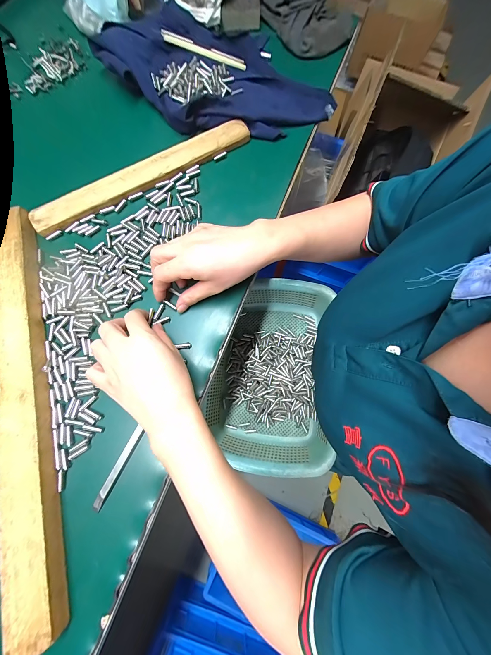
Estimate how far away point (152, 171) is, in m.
0.325
